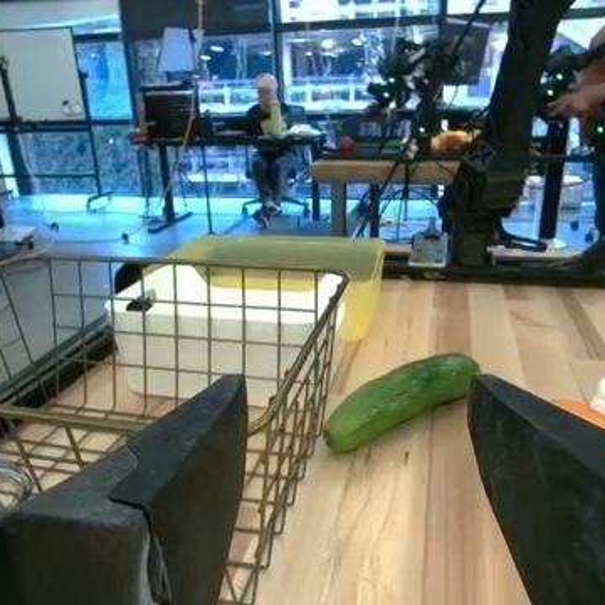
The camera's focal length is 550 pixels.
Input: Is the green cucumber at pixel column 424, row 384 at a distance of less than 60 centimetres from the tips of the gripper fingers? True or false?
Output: True
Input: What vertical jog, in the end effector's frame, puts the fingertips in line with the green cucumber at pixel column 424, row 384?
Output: Down by 14.4 centimetres
